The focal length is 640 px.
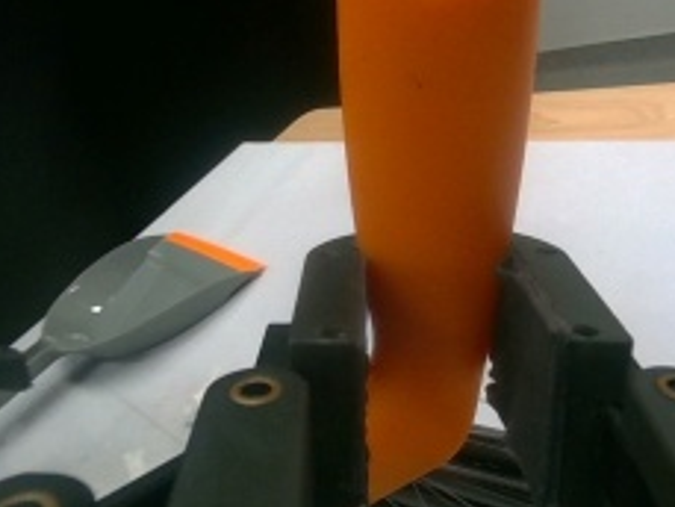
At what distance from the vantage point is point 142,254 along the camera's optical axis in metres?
0.643

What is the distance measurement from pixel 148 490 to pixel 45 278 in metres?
0.961

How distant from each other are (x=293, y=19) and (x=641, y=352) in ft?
3.364

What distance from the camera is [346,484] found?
77mm

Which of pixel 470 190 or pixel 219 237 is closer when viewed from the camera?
pixel 470 190

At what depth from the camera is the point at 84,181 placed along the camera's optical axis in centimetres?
96.4

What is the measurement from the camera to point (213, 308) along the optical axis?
49.0cm

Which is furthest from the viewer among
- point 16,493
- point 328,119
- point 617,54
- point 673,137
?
point 617,54

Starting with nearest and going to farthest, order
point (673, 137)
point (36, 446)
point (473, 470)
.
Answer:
point (473, 470), point (673, 137), point (36, 446)

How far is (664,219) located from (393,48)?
29.7 centimetres

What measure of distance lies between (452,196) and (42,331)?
1.822 ft

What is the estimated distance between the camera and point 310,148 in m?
0.646

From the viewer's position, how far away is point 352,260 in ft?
0.306

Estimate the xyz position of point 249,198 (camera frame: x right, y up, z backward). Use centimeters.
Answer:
(-8.4, 5.2, -62.1)

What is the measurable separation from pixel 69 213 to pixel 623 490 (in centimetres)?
98.5

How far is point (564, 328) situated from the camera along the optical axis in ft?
0.240

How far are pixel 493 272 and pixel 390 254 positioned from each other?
15 millimetres

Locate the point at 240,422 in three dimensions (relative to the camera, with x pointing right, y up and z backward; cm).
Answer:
(-1.0, -1.7, -6.5)

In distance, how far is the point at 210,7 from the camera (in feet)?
3.490

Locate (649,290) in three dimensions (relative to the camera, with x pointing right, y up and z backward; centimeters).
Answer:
(14.8, -1.7, -29.5)

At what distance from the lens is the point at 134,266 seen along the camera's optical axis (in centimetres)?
63.8

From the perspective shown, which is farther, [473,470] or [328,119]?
[328,119]

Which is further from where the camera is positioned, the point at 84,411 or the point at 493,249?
the point at 84,411
